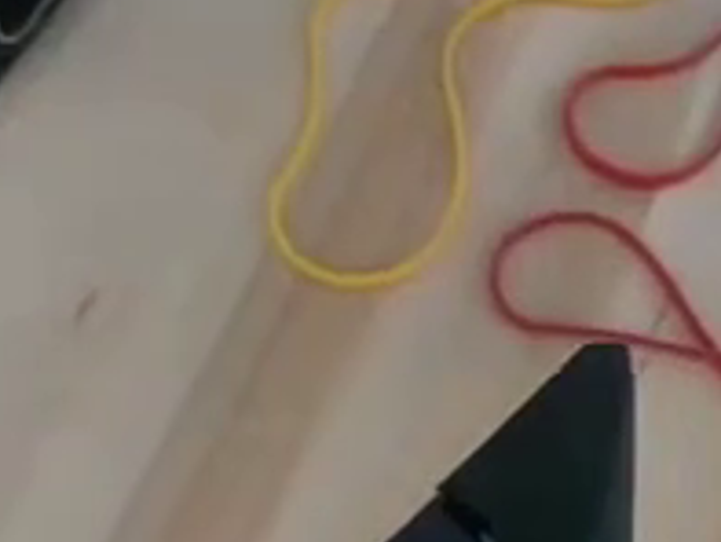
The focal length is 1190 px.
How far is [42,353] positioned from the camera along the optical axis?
254 millimetres

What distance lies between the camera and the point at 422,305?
26.0cm

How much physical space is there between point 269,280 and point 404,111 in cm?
5.0

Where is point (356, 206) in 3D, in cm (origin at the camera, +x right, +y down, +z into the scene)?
(0.0, -1.4, 26.8)

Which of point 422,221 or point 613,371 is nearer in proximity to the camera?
point 613,371

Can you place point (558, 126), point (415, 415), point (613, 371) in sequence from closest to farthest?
point (613, 371), point (415, 415), point (558, 126)

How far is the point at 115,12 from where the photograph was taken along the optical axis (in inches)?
11.13

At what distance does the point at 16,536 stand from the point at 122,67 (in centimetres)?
10.1

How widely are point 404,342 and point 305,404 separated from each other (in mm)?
24

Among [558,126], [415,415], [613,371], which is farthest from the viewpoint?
[558,126]

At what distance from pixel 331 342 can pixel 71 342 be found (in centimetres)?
5.1

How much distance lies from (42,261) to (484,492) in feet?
0.651

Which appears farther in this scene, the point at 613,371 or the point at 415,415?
the point at 415,415

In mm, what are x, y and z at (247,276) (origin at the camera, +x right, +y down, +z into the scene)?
(-22, 1, 261)

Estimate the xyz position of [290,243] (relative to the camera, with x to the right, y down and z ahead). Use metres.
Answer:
(-0.014, -0.006, 0.264)

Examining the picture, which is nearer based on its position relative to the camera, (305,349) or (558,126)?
(305,349)

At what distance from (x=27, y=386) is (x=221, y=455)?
0.130 ft

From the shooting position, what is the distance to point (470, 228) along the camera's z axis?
26.7 cm

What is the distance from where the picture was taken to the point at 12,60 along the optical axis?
10.85 inches

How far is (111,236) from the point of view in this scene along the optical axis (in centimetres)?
26.3

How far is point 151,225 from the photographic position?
264 mm

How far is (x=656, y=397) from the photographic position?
254 millimetres

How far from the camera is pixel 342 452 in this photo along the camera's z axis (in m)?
0.248
